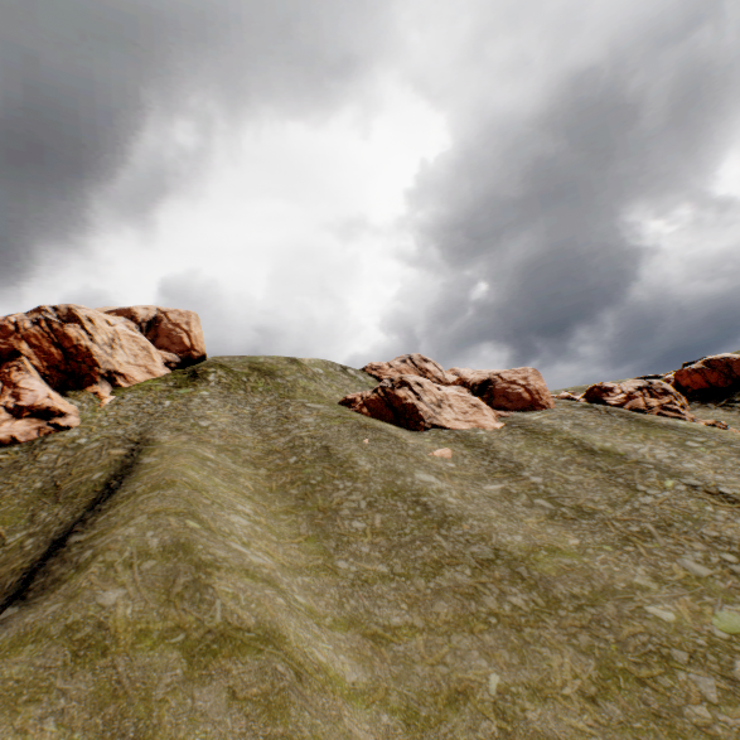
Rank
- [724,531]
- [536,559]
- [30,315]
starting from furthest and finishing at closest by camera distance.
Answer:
[30,315]
[724,531]
[536,559]

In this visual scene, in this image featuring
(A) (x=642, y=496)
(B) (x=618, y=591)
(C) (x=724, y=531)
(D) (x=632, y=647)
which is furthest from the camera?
(A) (x=642, y=496)

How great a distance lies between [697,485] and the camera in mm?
27607

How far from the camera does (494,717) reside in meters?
13.5

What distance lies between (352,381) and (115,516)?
47084 millimetres

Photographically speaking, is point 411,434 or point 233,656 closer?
point 233,656

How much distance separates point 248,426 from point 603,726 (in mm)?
33651

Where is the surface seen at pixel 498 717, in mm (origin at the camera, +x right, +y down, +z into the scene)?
(4248, 11608, 13555)

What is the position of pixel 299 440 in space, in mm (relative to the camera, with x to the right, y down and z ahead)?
(-6516, 6528, 36619)

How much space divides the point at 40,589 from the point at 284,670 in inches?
394

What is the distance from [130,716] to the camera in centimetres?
1029

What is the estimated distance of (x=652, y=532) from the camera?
2404cm

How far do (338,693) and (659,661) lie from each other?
41.6 ft

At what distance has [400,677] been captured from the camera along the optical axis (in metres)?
14.5

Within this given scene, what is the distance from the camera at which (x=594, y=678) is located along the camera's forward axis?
606 inches

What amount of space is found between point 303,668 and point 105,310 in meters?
57.5

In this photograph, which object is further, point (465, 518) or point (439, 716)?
point (465, 518)

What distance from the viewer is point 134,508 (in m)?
19.5

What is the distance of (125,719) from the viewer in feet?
33.6

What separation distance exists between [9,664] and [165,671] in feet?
13.6

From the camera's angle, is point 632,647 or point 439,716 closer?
point 439,716

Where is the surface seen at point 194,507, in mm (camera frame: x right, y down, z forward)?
(-8786, 6907, 19866)

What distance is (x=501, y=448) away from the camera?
37.0m
